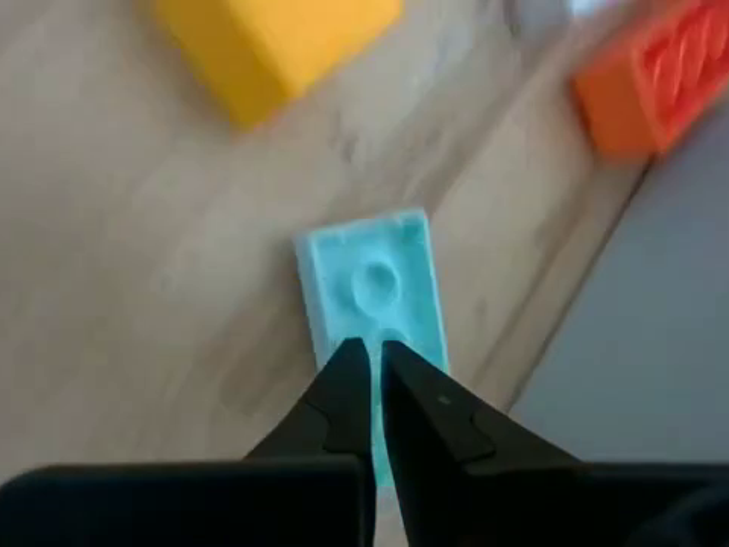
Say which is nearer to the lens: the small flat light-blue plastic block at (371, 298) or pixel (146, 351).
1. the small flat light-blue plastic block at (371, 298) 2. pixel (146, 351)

2

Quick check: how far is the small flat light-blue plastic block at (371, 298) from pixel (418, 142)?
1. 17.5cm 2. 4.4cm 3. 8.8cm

2

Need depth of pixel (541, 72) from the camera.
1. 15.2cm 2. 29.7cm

1

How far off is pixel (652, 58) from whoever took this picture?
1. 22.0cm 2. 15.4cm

2

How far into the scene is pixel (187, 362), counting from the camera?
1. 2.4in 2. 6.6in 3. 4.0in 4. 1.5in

3

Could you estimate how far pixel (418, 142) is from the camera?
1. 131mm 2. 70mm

1

